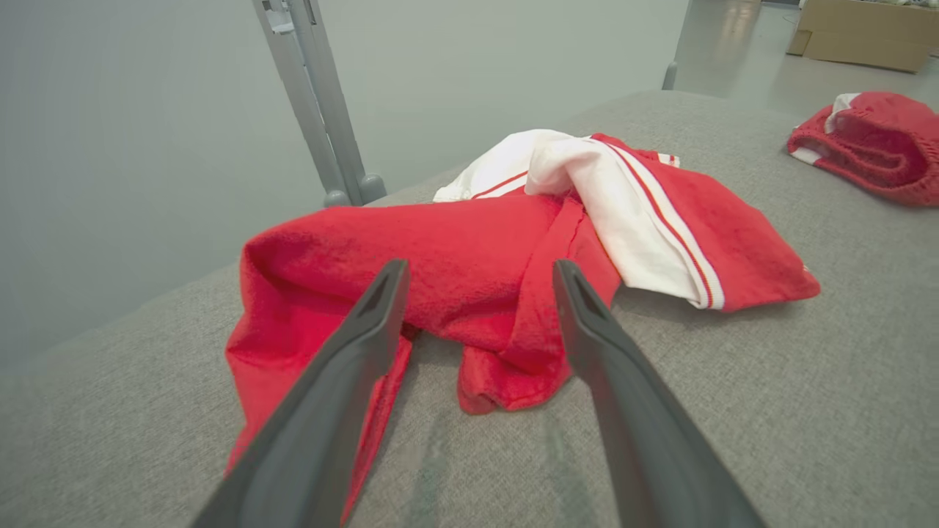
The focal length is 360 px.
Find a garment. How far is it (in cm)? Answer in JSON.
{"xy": [695, 248], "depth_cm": 18.6}
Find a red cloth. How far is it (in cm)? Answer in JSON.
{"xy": [480, 246], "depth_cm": 16.2}
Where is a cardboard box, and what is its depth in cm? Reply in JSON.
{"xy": [855, 31], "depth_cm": 167.4}
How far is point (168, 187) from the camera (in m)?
0.44
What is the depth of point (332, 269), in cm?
15.1
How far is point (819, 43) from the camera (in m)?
1.80
